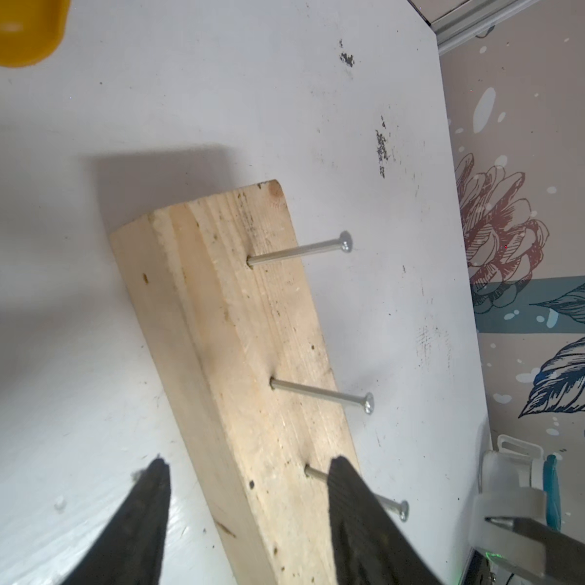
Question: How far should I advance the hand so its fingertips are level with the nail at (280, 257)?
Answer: Around 7.0 centimeters to go.

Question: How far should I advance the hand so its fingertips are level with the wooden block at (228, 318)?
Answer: Around 5.4 centimeters to go.

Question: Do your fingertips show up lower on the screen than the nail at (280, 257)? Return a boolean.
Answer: True.

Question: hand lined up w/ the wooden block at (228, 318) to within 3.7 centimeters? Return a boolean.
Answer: True

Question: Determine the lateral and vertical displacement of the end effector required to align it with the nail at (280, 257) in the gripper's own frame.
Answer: Move the gripper 1.4 centimeters right and 3.4 centimeters up.

